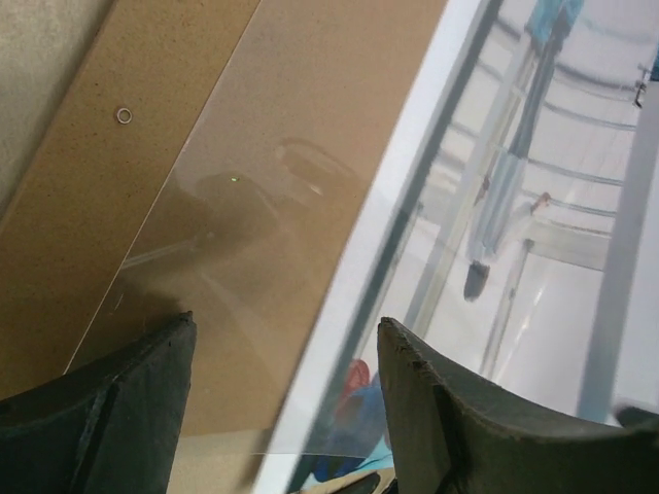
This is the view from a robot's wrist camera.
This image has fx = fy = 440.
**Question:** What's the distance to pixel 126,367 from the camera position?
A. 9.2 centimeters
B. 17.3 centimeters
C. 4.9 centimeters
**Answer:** A.

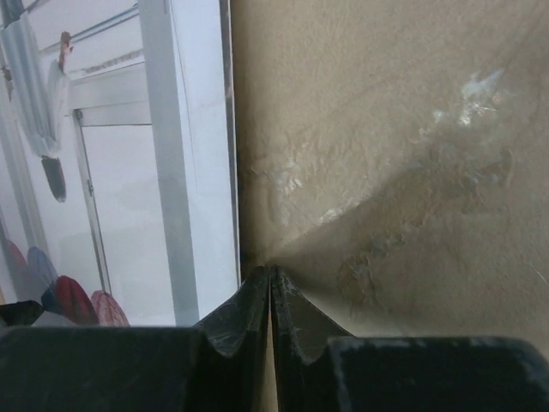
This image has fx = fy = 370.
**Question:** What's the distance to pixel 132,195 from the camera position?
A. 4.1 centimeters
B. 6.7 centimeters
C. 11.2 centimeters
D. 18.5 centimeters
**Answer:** D.

